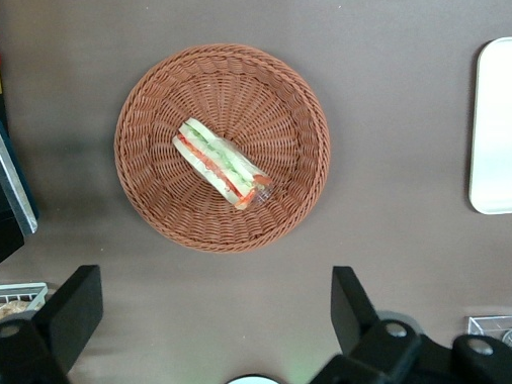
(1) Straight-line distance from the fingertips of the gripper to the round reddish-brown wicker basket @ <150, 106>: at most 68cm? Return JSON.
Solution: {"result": true}
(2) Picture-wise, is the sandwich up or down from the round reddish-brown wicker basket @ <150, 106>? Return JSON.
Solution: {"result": "down"}
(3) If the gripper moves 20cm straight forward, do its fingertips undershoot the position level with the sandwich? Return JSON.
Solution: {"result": true}
